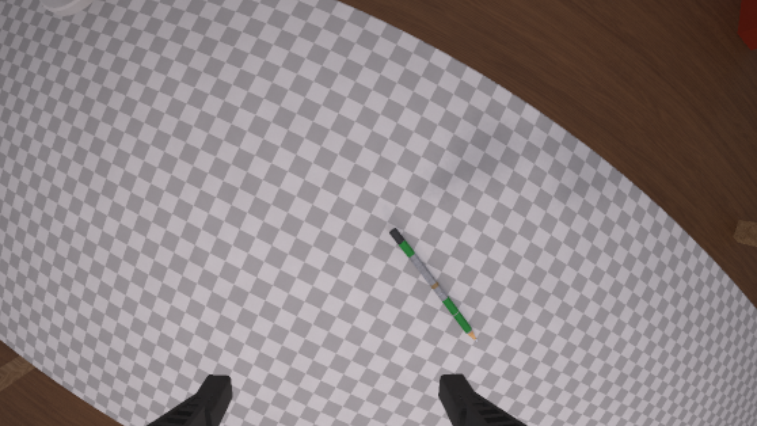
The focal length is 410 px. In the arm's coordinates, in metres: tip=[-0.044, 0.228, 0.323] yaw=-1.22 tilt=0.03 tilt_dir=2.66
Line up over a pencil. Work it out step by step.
Pencil: pixel (432, 281)
Where the gripper would land: (340, 258)
Gap right in the picture ≈ 0.082 m
Gap up in the picture ≈ -0.019 m
Picture right, in the arm's axes = (cos(yaw), sin(yaw)) = (cos(-1.22), sin(-1.22)) = (0.344, -0.939)
Picture up, in the arm's axes = (-sin(yaw), cos(yaw)) = (0.939, 0.344)
Move = gap right × picture right + gap up × picture up = 0.082 × (0.344, -0.939) + (-0.019) × (0.939, 0.344) = (0.010, -0.084) m
Target = tip + move = (-0.044, 0.228) + (0.010, -0.084) = (-0.034, 0.144) m
Distance to move = √(0.010² + (-0.084)²) = 0.085 m
Lined up to begin with (within 0.02 m)? 0.085 ≥ 0.02, so no
